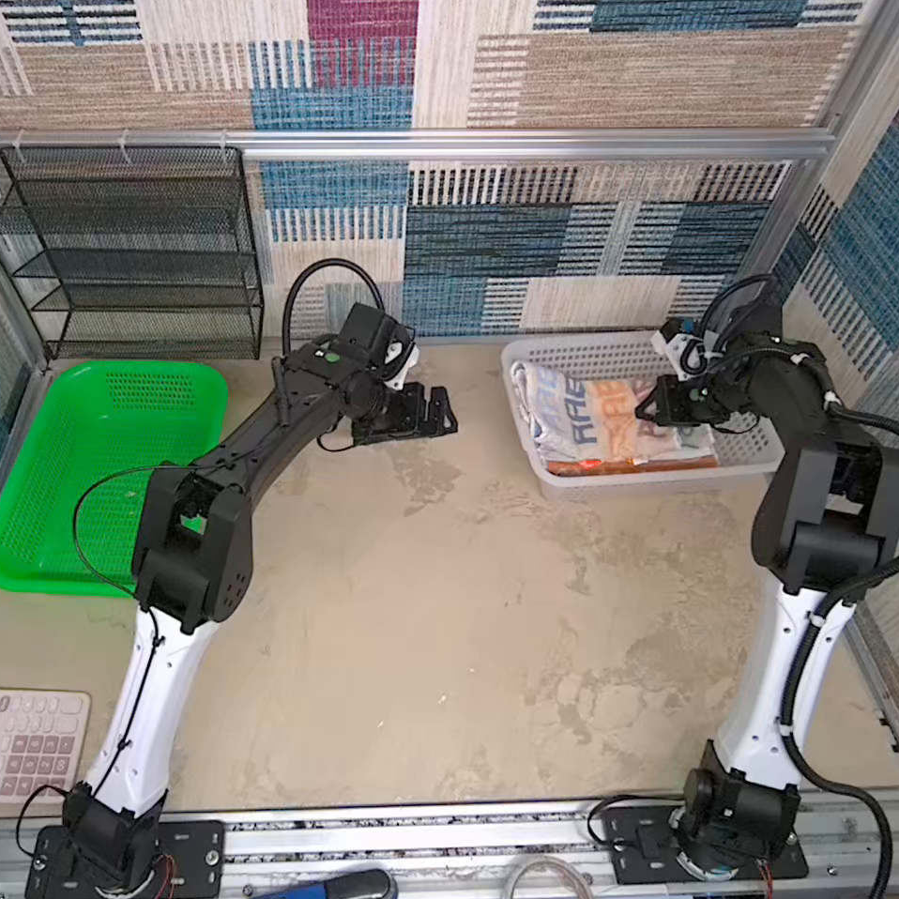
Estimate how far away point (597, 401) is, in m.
1.05
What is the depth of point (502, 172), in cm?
103.1
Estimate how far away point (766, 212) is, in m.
1.08
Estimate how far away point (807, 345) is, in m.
0.79
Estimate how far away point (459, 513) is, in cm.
101.7
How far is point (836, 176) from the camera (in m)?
0.97
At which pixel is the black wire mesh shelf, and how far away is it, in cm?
(182, 277), 115.6 cm
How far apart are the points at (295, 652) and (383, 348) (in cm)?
39.3
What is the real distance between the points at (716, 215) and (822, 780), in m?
0.78
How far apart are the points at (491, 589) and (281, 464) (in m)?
0.41
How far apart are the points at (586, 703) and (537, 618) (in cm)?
11.6
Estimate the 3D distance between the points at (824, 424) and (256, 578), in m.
0.67
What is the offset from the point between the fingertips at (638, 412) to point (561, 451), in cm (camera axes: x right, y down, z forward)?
-12.5, 5.5, -4.5
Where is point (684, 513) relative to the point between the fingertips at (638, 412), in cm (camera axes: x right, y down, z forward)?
5.7, 14.5, -2.1
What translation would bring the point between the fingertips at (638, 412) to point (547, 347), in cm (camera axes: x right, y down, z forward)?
-12.1, -9.8, 4.4
